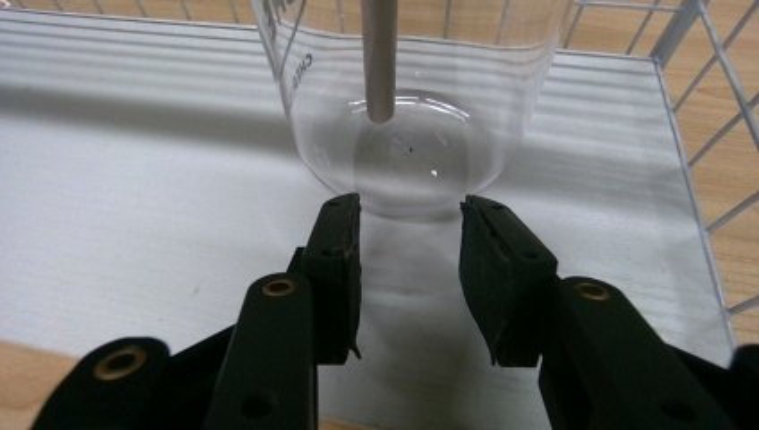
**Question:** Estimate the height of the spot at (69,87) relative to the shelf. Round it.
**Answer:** 0 cm

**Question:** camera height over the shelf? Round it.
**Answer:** 10 cm

